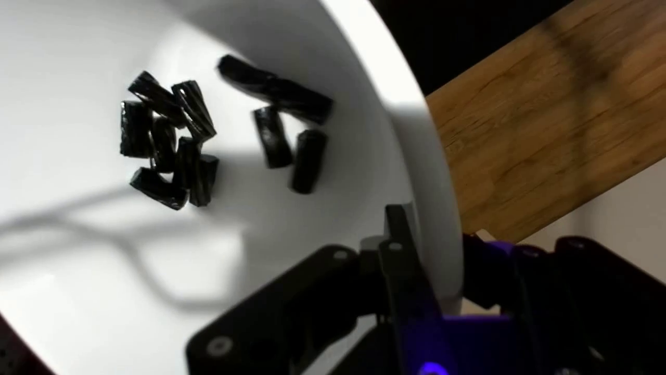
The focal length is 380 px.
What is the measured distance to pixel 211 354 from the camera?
3.22 inches

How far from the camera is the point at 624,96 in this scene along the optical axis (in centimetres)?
147.1

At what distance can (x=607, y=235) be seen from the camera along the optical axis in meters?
1.536

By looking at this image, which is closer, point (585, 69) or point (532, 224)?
point (585, 69)

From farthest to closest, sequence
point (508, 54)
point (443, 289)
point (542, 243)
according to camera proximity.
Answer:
1. point (542, 243)
2. point (508, 54)
3. point (443, 289)

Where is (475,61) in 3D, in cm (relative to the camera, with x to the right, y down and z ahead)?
(14.8, -13.4, 40.3)

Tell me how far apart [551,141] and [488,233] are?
449 mm

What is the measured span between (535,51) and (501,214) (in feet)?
2.145

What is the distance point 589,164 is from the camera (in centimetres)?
157.2

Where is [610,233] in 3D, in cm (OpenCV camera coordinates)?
(110.7, 18.0, 153.9)

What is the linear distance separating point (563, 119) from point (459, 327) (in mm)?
1655

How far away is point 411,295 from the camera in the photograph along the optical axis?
0.305 feet

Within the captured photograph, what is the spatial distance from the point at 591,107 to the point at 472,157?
495 millimetres

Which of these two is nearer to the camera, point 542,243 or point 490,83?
point 490,83

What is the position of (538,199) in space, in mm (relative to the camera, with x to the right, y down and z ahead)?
(859, 46, 1612)

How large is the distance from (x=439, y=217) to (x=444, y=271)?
17 mm

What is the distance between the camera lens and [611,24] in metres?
1.360

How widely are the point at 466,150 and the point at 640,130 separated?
73.6 cm

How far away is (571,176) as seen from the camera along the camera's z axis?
1.586m

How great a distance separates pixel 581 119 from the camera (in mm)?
1488

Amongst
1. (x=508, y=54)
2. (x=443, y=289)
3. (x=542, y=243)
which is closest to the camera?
(x=443, y=289)

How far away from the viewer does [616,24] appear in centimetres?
136.1

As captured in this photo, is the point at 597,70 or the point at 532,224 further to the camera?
the point at 532,224
